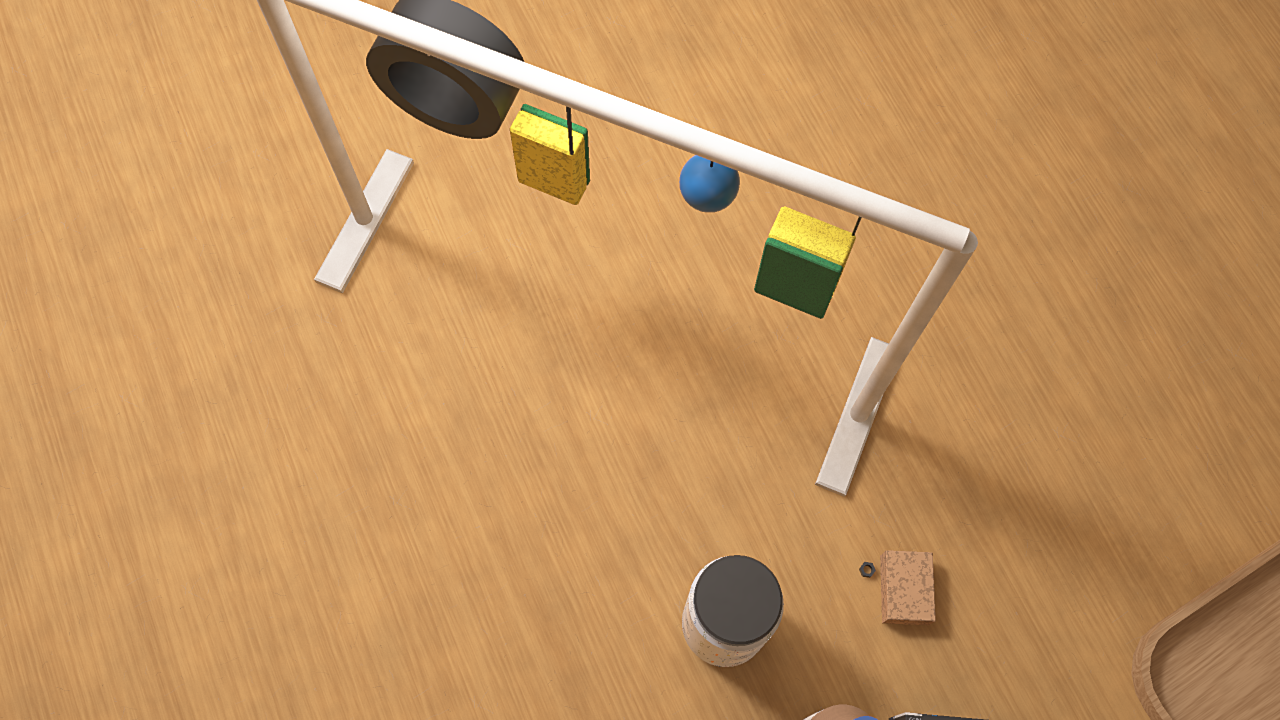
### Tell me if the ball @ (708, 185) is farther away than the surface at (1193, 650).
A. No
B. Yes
A

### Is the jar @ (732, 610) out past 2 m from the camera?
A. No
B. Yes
A

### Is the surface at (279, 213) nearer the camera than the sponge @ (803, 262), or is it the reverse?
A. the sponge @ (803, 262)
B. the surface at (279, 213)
A

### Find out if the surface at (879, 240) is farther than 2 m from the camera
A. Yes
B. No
B

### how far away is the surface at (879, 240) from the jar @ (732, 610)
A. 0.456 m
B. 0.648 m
A

